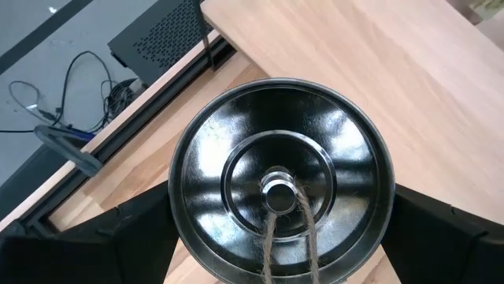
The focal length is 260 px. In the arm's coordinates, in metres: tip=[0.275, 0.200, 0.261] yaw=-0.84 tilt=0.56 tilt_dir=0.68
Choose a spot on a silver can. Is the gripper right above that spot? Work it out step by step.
Silver can: at (281, 191)
Spot straight below the gripper: (277, 189)
Offset right in the image ≈ -0.003 m
Offset up in the image ≈ -0.002 m
Image right, in the arm's axes = (cos(yaw), sin(yaw)) = (cos(-0.84), sin(-0.84)) = (0.667, -0.745)
Image up, in the arm's axes = (-sin(yaw), cos(yaw)) = (0.745, 0.667)
Move = offset right × image right + offset up × image up = -0.003 × (0.667, -0.745) + (-0.002) × (0.745, 0.667) = (-0.003, 0.001) m
Target = tip + move = (0.275, 0.200) + (-0.003, 0.001) = (0.272, 0.201) m
Length of the move = √((-0.003)² + 0.001²) = 0.003 m
Lined up (within 0.02 m)? 0.003 < 0.02, so yes
